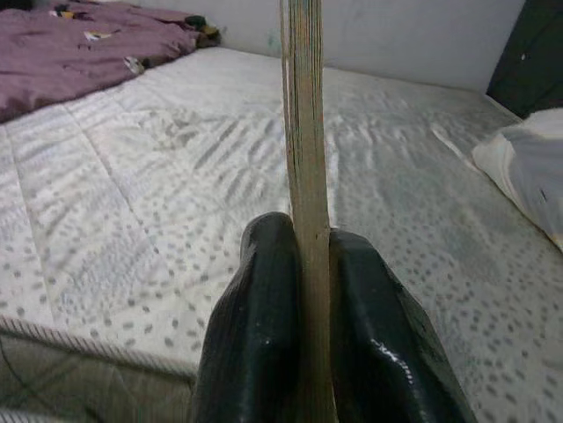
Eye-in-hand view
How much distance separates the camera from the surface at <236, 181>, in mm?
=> I'd say 526 millimeters.
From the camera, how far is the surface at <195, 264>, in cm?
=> About 36.6 centimeters from the camera.
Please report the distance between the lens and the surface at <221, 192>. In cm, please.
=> It's roughly 49.2 centimeters from the lens.
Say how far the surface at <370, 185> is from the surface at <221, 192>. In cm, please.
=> About 24.3 centimeters apart.
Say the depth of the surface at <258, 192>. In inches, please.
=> The surface at <258, 192> sits about 19.9 inches away.
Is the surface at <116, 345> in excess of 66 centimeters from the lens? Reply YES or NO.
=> NO
